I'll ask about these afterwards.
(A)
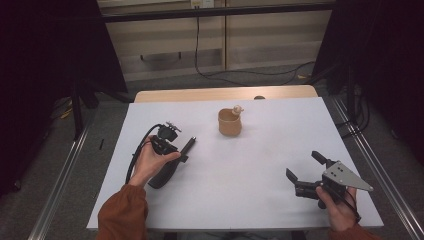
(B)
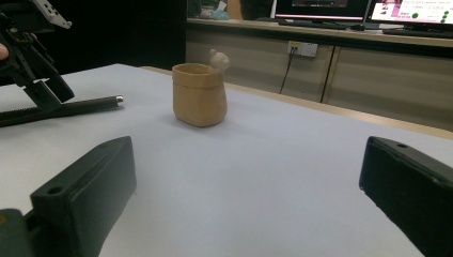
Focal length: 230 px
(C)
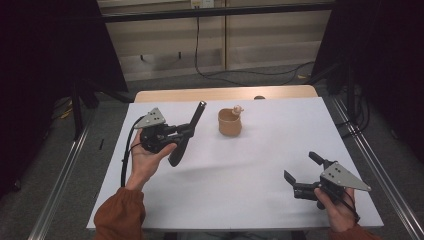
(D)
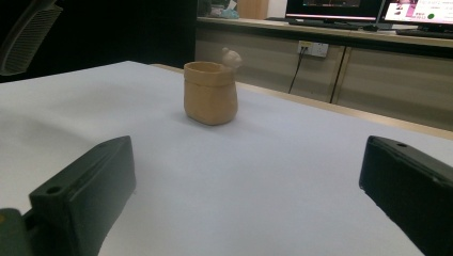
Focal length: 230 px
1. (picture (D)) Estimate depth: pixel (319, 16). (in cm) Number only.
160.9
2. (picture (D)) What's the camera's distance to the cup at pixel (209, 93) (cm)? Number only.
32.1
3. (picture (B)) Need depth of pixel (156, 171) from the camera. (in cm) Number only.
24.9
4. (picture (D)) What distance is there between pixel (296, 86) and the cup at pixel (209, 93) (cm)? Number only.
130.5
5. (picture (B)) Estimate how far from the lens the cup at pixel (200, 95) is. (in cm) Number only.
32.2
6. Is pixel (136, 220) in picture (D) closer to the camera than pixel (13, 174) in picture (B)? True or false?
True.
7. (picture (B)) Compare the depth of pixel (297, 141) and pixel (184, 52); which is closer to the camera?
pixel (297, 141)
